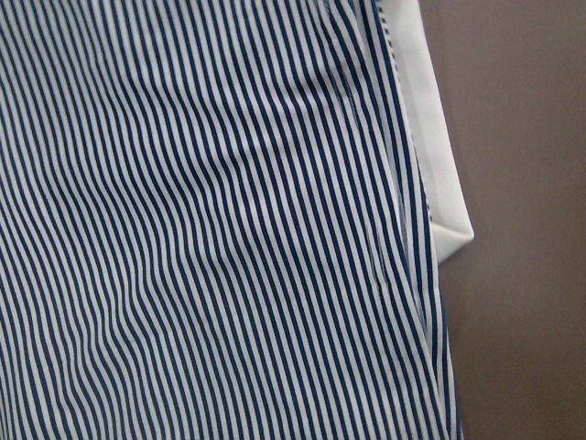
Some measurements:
[INFO] depth at the point at (62, 341): 27.0 cm
[INFO] measured distance the point at (62, 341) to the point at (174, 174): 13.2 cm
[INFO] lens-to-point at (211, 87) distance: 24.2 cm
[INFO] the point at (560, 64) z-depth: 23.0 cm
[INFO] measured distance the point at (346, 418) to the point at (436, 68): 21.0 cm
[INFO] depth reading for the point at (174, 174): 24.7 cm
[INFO] the point at (443, 407) depth estimate: 25.0 cm
[INFO] viewer distance to the point at (346, 418): 25.3 cm
